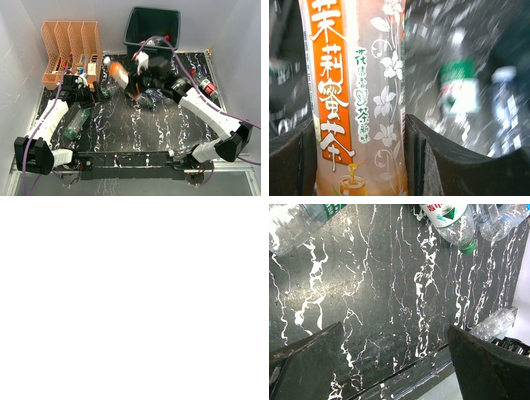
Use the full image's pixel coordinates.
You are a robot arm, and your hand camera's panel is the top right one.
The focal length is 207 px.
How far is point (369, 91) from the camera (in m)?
0.093
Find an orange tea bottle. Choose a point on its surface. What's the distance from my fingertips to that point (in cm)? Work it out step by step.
Where the fingertips would meet: pixel (363, 117), depth ≈ 14.9 cm
Orange tea bottle: pixel (356, 87), depth ≈ 9.2 cm
Ahead = object depth − fingertip depth = 9.2 − 14.9 = -5.7 cm
Right of the fingertips ≈ 0.0 cm
Down from the fingertips ≈ -2.0 cm
Distance = √(ahead² + right² + down²) = √((-5.7)² + 0.0² + (-2.0)²) = 6.0 cm
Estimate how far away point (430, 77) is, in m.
0.427
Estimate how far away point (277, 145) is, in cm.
8.5
